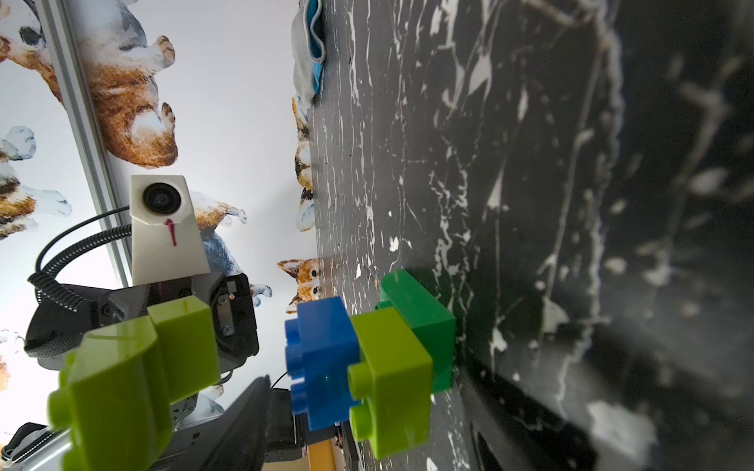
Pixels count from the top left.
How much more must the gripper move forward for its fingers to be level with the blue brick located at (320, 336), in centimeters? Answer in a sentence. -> Measured along the approach axis, the fingertips are short of the blue brick located at (320, 336) by 0.7 centimeters.
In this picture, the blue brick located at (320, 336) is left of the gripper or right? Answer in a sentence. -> With the gripper as reference, the blue brick located at (320, 336) sits to the left.
